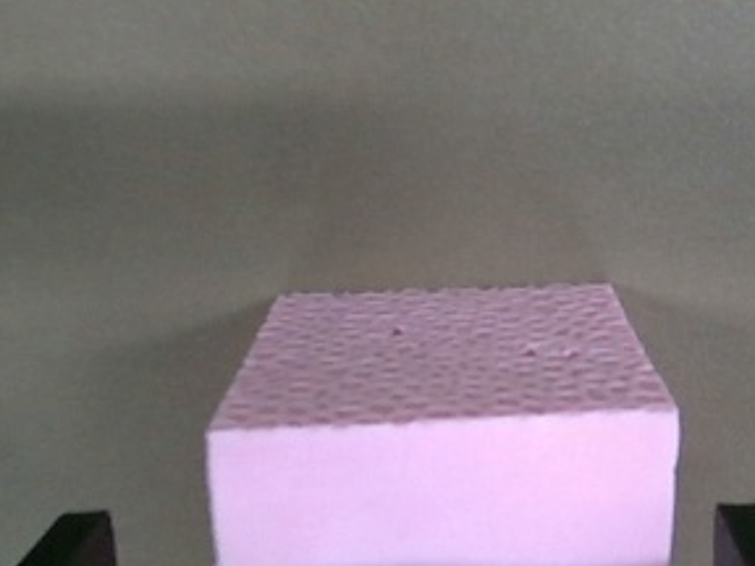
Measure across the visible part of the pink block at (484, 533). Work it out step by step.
True size ≈ 5.6 cm
Opposite edges: (216, 533), (669, 533)
Apparent size = 669 − 216 = 453 px
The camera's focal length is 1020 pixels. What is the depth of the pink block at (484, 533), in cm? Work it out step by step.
Depth = focal length × true size ÷ apparent size = 1020 × 5.6 ÷ 453 = 12.6 cm
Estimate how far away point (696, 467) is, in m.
0.191
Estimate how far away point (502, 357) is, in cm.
14.5
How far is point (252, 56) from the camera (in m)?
0.175
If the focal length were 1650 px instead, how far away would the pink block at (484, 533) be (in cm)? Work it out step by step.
Depth = focal length × true size ÷ apparent size = 1650 × 5.6 ÷ 453 = 20.4 cm
